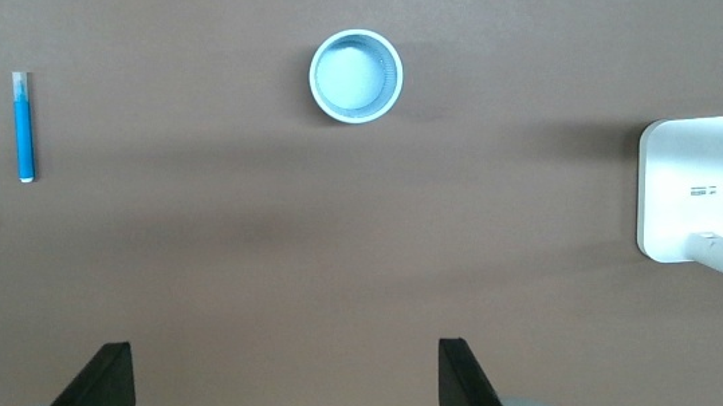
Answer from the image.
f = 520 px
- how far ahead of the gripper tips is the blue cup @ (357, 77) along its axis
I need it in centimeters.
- 43.1 cm.
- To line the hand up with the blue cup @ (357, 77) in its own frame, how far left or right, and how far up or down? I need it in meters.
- Right 0.055 m and up 0.103 m.
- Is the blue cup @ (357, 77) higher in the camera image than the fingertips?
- Yes.
